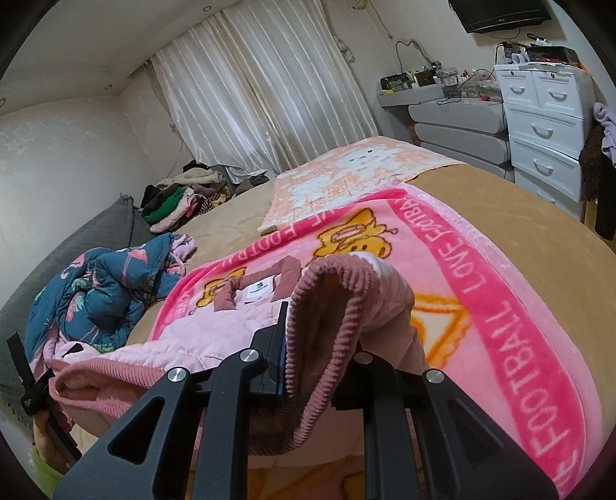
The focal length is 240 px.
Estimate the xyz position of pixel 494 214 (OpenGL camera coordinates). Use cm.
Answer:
(41.9, 8.3, -39.6)

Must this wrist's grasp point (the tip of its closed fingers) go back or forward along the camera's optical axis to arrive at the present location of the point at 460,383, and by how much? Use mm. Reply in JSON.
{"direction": "forward", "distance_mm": 79}

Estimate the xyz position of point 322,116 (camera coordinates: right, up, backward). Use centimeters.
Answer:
(18.1, 156.0, -238.7)

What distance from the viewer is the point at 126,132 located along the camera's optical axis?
2098 millimetres

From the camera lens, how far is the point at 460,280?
0.329 m

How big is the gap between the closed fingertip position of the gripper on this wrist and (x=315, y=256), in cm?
46.4

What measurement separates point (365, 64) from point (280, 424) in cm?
311.0

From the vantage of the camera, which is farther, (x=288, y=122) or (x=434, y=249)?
(x=288, y=122)

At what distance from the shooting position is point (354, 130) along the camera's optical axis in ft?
8.114

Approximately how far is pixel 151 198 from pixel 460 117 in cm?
275.0

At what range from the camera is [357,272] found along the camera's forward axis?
0.067 m

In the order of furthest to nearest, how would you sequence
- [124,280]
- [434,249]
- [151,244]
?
1. [151,244]
2. [124,280]
3. [434,249]

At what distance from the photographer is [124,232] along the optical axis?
1.630 meters

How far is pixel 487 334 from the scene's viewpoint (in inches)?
9.30

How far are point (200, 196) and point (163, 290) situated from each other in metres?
1.516

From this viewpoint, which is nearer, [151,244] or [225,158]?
[151,244]

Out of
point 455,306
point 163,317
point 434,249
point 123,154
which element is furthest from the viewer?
point 123,154

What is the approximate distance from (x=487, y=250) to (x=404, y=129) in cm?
275.3

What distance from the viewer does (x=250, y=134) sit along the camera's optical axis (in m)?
2.432

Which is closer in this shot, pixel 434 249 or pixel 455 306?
pixel 455 306

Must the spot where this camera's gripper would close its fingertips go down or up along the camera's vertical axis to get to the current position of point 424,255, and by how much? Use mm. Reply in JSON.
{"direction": "up", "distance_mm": 30}

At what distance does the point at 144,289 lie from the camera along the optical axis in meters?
0.855

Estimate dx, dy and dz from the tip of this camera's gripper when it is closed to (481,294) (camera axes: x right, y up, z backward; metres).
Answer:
(0.268, -0.029, -0.157)

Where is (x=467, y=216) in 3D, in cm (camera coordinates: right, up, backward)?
(36.4, 8.0, -43.9)

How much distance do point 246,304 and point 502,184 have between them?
0.747 metres

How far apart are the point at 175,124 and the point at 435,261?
3022 mm

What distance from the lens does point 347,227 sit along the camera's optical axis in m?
0.623
